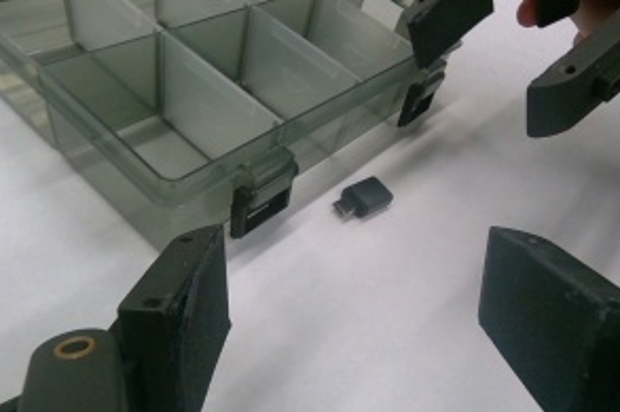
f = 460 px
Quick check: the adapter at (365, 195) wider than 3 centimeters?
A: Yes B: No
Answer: B: No
